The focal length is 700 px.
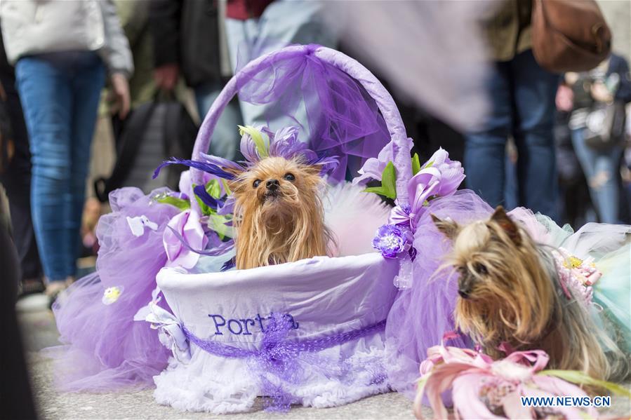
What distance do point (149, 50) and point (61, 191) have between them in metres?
1.30

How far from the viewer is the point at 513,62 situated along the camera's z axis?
3.42 m

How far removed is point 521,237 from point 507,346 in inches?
11.8

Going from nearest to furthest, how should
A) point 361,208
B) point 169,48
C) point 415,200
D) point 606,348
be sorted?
point 606,348, point 415,200, point 361,208, point 169,48

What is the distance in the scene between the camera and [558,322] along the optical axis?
181 centimetres

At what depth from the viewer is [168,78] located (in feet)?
14.1

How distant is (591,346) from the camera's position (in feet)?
5.98

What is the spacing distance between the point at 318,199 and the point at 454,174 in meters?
0.48

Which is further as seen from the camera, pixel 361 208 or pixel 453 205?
pixel 361 208

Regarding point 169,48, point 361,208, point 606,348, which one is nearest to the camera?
point 606,348

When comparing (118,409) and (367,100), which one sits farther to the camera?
(367,100)

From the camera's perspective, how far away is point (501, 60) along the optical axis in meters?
3.37

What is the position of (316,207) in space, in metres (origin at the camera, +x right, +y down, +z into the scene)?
(0.00, -0.01, 2.46)

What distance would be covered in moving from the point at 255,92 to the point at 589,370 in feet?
5.33

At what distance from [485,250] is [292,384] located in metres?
0.79

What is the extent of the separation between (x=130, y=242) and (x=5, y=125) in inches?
46.1

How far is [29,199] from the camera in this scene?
4.14m

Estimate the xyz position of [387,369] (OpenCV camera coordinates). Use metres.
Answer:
(0.23, 0.51, 2.25)

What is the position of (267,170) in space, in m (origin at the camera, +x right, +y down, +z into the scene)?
(-0.17, -0.14, 2.45)

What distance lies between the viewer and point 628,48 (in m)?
9.07

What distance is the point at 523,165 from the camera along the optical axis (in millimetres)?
3504

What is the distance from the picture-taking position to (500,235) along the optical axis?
5.71ft

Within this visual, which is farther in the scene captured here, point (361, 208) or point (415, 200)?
point (361, 208)
